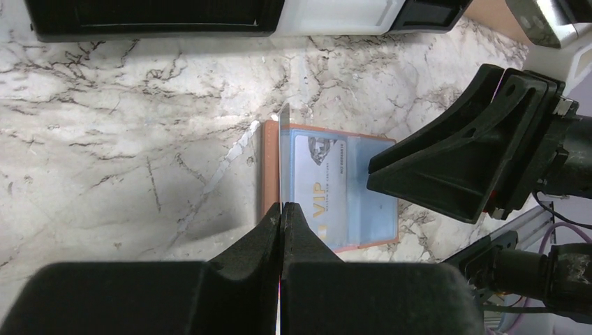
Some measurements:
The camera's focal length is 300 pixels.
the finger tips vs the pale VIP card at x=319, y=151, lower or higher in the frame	lower
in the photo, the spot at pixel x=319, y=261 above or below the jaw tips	below
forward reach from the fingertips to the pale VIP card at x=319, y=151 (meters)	0.08
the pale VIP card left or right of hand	right
